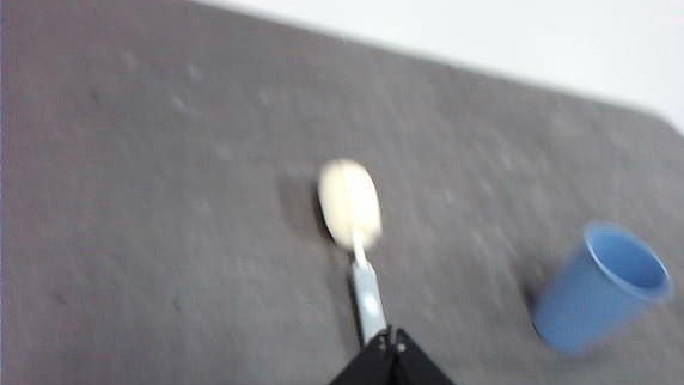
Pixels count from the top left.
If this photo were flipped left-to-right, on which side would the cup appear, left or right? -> Left
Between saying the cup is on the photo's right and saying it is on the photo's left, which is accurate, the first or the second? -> The first
